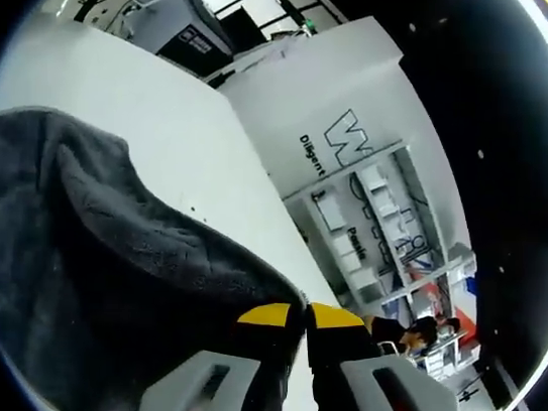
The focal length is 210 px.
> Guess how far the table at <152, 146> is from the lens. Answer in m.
roughly 0.339 m
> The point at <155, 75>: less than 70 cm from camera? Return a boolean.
true
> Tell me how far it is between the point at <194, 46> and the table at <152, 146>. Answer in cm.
roughly 205.2 cm
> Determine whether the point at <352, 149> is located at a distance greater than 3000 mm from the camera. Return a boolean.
false
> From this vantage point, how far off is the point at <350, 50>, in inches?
roughly 78.3 in
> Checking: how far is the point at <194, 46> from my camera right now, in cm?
roughly 160.9 cm
